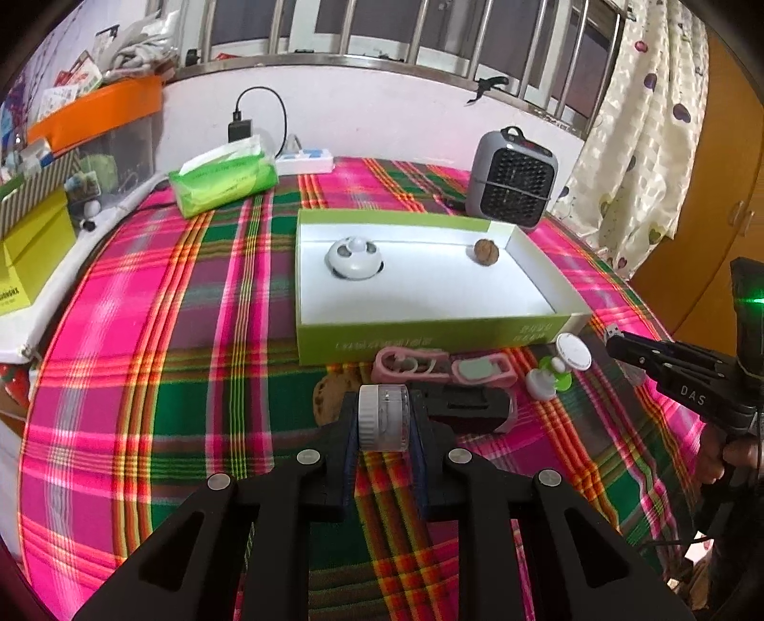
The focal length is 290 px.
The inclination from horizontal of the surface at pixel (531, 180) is 86°.
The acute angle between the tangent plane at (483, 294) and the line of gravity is 89°.
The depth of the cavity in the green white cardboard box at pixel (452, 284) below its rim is 3.5 cm.
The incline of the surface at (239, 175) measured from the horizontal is 28°.
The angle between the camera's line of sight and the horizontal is 43°.
